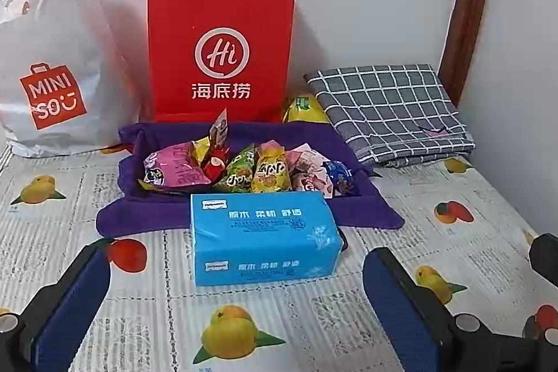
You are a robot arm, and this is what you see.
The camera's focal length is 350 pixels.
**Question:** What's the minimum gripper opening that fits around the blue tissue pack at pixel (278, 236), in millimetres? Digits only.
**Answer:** 97

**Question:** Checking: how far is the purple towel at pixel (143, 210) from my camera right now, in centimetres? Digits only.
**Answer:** 40

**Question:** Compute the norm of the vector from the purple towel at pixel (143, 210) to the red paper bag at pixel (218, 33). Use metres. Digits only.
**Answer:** 0.28

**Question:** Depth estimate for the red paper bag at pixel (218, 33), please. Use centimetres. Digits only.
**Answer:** 50

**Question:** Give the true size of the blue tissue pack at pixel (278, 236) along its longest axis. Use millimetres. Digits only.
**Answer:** 149

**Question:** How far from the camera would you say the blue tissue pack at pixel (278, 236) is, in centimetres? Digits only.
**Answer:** 34

